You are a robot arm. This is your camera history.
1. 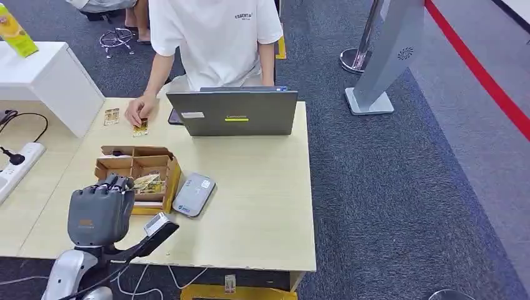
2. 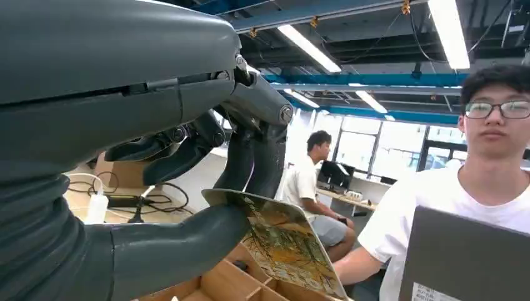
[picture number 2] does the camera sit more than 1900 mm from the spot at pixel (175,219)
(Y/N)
N
